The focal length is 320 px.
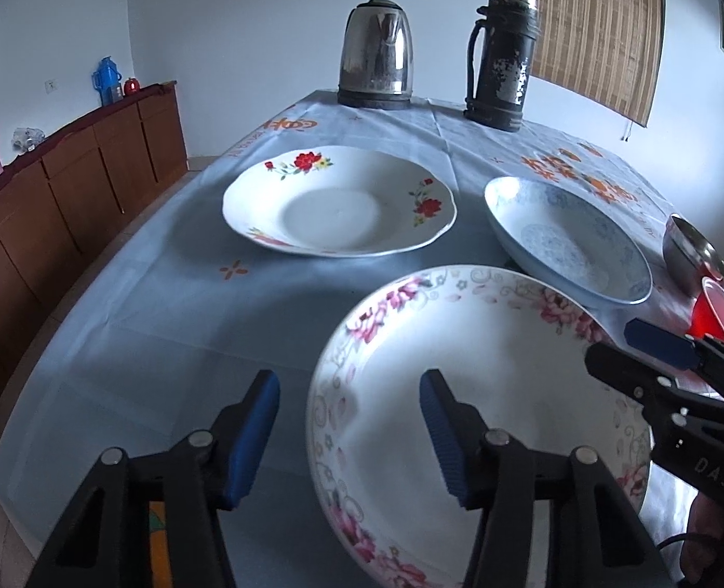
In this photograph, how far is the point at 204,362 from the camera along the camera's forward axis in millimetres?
153

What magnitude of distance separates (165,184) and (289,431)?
2.42 metres

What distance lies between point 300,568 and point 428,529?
0.05m

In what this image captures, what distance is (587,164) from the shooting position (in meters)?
0.50

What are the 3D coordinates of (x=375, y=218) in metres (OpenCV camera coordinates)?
(0.011, -0.060, 0.251)

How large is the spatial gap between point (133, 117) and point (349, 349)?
2.19 m

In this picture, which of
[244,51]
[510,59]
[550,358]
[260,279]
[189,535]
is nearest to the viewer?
[189,535]

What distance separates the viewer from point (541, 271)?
0.18 meters

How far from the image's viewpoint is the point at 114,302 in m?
0.17

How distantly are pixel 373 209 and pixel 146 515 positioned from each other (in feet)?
0.83

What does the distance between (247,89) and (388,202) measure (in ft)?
6.70

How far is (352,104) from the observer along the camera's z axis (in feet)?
1.84

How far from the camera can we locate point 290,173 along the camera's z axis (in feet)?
0.90

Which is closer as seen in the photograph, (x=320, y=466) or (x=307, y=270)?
(x=320, y=466)

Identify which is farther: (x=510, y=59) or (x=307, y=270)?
(x=510, y=59)

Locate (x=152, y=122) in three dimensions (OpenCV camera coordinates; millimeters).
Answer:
(-1395, -1169, 1563)

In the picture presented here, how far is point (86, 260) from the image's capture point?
1.31 m

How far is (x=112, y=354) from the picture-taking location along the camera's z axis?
0.15 metres

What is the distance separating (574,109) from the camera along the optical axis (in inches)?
55.17

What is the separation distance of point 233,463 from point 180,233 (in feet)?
0.74

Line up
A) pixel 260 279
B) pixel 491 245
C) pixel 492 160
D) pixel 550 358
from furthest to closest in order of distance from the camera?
pixel 492 160 > pixel 491 245 > pixel 260 279 > pixel 550 358

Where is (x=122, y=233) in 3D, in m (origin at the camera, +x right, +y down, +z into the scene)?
(-1.495, -0.388, 1.556)

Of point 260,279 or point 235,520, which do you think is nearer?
point 235,520
